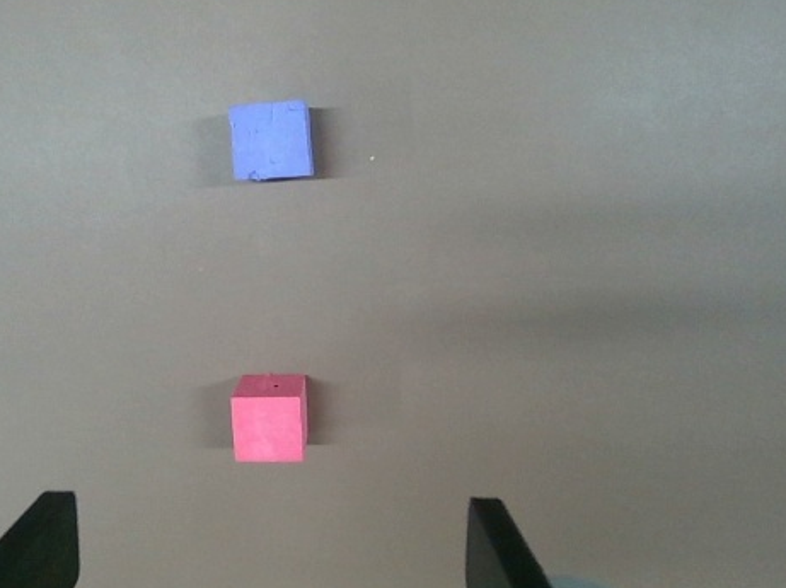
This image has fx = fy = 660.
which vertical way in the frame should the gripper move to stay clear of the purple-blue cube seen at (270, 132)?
down

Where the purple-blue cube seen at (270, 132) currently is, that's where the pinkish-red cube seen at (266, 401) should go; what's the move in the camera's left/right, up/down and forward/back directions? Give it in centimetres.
0.6 to the right; 22.0 up; 4.2 back

